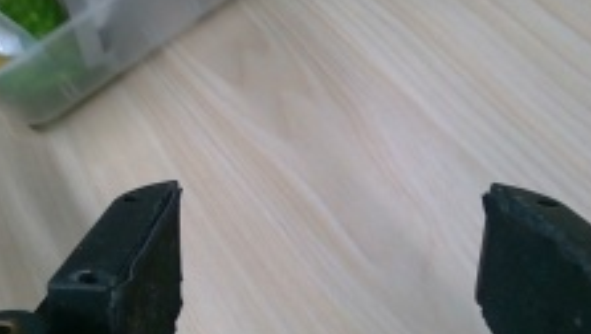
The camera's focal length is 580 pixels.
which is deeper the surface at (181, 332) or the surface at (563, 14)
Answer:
the surface at (563, 14)
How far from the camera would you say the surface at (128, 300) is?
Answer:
7.0 cm
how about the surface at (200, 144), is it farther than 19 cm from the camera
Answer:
yes
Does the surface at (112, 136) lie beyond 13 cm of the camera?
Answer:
yes
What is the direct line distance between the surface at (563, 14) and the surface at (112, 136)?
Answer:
22.0 cm
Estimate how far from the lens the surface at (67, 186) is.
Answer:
27.5 cm
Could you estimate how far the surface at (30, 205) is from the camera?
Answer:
27.4 cm
